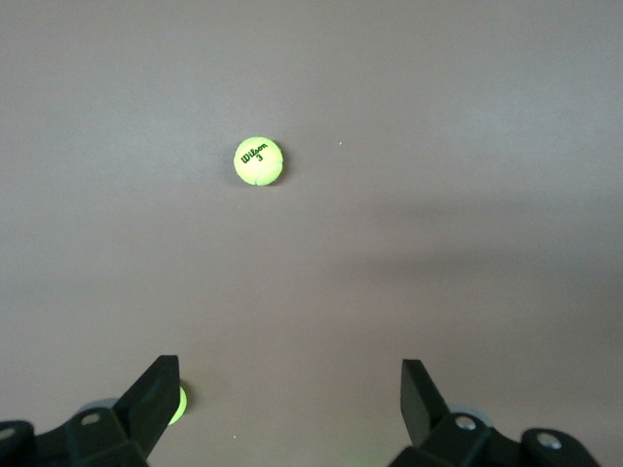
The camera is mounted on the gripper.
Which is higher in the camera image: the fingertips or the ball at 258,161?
The ball at 258,161.
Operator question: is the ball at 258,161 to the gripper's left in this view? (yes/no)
Yes.
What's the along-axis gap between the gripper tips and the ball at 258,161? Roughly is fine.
36 centimetres.
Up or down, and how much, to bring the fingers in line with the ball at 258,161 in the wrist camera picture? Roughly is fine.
Up: 14 centimetres.
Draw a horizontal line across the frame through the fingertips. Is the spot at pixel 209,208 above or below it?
Above.
